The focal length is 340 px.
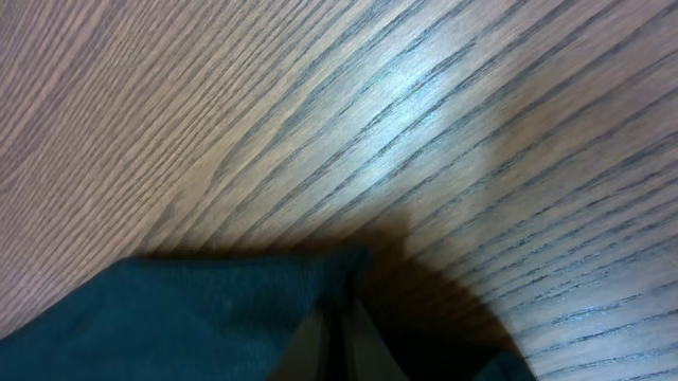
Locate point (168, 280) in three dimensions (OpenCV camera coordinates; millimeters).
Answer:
(-88, 48, 179)

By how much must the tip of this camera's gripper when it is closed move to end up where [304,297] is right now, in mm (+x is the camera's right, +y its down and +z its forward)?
(-14, 14, 59)

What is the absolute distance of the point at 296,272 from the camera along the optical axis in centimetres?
15.3

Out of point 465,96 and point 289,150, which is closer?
point 465,96

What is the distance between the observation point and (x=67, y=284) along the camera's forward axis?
0.724 ft

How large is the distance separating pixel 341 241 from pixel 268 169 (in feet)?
0.145

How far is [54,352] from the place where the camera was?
0.769 feet

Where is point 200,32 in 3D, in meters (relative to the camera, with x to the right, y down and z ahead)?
(-0.058, -0.067, 0.146)

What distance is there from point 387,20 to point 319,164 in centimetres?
5.9

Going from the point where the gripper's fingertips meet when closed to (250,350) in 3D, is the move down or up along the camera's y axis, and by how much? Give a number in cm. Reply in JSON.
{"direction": "down", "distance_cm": 4.8}

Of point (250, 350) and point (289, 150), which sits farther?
point (250, 350)

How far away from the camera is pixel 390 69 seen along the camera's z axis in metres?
0.123

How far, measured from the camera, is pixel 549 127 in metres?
0.110

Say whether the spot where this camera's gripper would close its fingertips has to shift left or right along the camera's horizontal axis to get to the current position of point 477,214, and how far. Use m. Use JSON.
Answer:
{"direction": "right", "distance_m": 0.051}

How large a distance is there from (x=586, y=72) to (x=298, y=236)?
0.119 metres

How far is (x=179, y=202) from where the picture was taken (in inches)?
6.73

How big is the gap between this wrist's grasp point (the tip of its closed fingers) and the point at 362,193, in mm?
55

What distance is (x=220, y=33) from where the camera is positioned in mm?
142

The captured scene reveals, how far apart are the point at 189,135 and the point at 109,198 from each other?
0.070 meters

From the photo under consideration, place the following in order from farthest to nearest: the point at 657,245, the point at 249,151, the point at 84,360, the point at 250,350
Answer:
the point at 84,360 > the point at 250,350 > the point at 249,151 > the point at 657,245

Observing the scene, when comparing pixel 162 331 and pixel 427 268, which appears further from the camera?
pixel 162 331

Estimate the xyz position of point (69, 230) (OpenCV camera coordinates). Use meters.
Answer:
(-0.162, 0.025, 0.207)

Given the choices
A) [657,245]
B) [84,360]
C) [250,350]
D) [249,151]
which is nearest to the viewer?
[657,245]

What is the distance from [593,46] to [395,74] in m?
0.059

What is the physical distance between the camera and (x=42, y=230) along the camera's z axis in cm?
21.6

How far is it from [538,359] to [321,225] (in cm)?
9.7

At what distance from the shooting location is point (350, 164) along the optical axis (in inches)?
5.34
